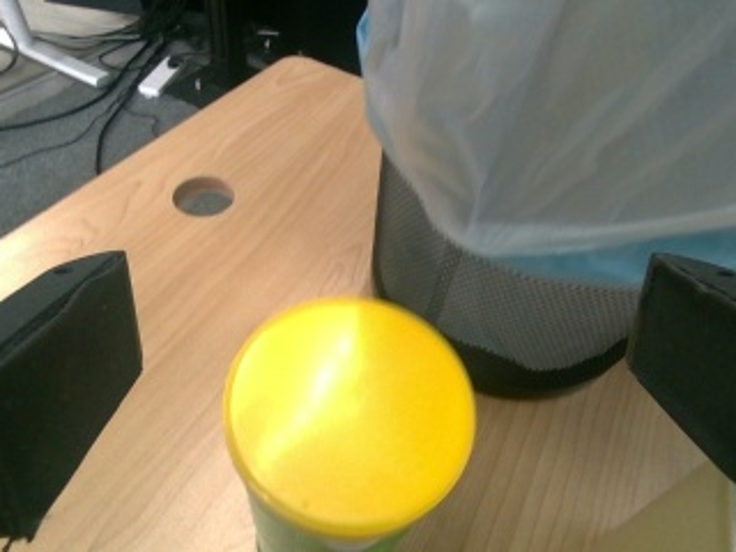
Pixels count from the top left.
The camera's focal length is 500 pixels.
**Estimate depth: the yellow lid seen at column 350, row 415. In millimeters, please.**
136 millimeters

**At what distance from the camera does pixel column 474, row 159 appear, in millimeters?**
166 millimeters

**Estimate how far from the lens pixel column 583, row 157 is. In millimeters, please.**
155 millimeters

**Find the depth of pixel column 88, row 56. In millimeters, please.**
1674 millimeters

